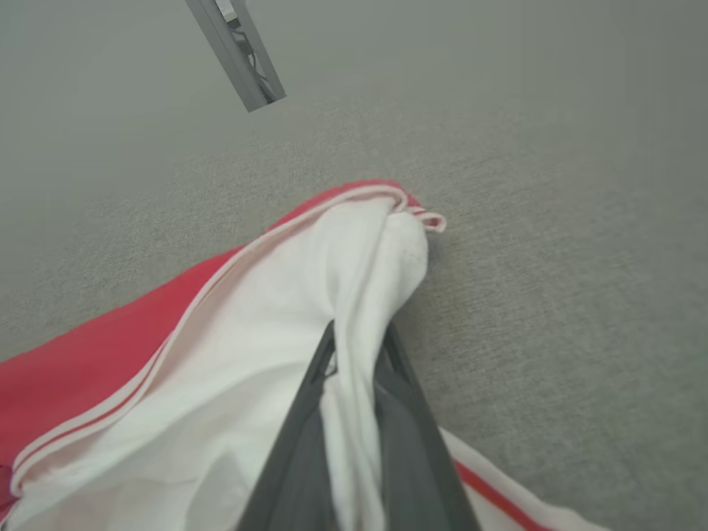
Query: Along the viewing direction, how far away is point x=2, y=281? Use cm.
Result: Approximately 26.1 centimetres.
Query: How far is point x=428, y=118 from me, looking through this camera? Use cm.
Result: 21.5 centimetres.
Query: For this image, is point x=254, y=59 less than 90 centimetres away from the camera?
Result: Yes.
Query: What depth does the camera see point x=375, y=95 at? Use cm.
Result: 26.1 centimetres, roughly.
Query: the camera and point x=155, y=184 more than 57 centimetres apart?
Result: No.
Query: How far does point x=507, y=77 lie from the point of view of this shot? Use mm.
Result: Approximately 221 millimetres.
